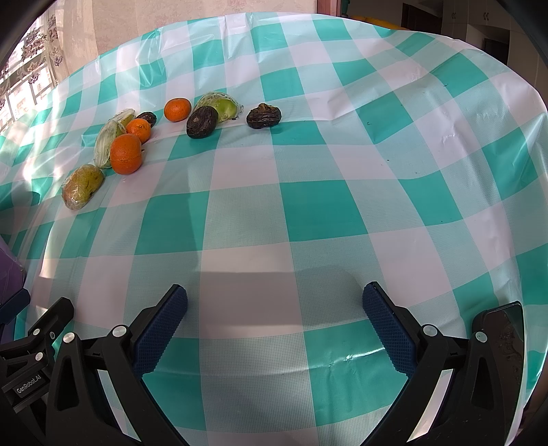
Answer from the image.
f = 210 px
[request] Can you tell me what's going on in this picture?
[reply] Several pieces of produce, some orange, some dark and some greenish, sit toward the far left of a table covered with a green and white checked cloth, with black gripper parts in the foreground.
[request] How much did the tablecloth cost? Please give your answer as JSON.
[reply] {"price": null, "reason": "The photo doesn't show what the tablecloth cost."}
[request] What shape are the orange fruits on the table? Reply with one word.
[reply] Round
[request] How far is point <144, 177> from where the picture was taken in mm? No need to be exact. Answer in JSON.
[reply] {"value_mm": 183}
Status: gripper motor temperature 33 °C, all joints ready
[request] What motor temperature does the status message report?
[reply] 33 °C
